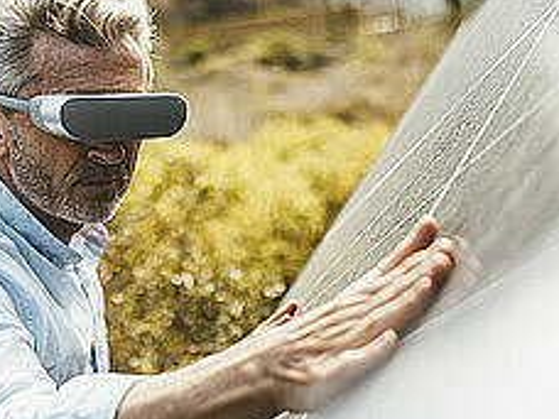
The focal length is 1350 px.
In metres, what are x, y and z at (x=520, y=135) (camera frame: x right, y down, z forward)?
(0.20, -0.06, 1.12)

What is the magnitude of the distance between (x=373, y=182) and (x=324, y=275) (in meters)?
0.94

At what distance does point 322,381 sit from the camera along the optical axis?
43.7 inches

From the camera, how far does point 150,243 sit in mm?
5481

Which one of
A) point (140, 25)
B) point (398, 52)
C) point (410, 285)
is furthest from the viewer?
point (398, 52)

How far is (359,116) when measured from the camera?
1218cm

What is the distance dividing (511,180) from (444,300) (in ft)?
0.36

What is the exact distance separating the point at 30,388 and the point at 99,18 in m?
0.69

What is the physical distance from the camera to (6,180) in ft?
6.62

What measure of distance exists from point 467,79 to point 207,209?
13.6ft

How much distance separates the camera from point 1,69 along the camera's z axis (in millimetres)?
1961

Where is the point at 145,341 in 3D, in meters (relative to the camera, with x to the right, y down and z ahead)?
(-0.50, 0.49, 5.06)

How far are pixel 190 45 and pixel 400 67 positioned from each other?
3.75m

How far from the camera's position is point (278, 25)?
1753 centimetres

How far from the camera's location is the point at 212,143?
33.5ft

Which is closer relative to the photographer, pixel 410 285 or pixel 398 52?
pixel 410 285

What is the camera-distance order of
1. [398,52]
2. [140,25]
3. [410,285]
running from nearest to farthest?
[410,285] < [140,25] < [398,52]

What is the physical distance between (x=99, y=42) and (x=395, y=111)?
10178 millimetres

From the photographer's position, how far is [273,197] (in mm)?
7403

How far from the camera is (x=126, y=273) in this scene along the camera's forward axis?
16.9 ft

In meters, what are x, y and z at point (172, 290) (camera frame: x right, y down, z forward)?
(-0.40, 0.31, 5.14)

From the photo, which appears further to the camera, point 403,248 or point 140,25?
point 140,25

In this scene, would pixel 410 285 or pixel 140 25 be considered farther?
pixel 140 25
